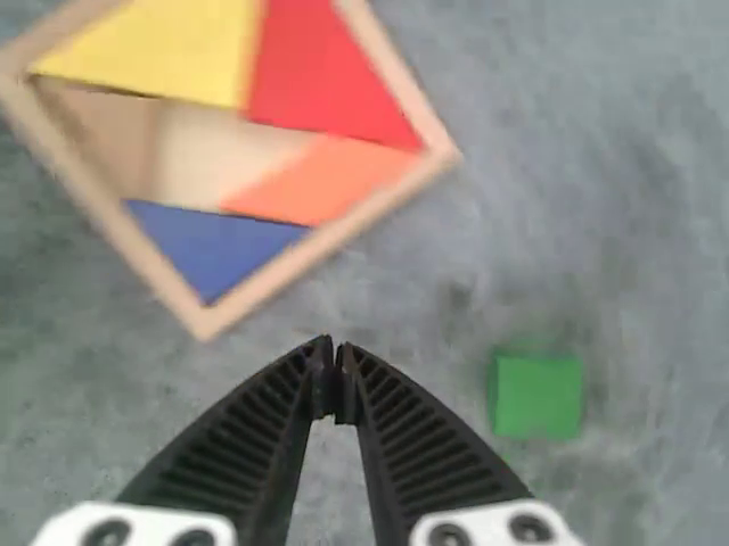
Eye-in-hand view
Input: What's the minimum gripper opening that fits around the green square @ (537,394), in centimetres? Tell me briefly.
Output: The physical width of the green square @ (537,394) comes out to 4.0 centimetres.
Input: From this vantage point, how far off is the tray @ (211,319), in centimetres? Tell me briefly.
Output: The estimated depth of the tray @ (211,319) from the camera is 19.8 centimetres.
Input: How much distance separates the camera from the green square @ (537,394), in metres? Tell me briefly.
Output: From the viewpoint of this photo, the green square @ (537,394) is 0.215 metres away.
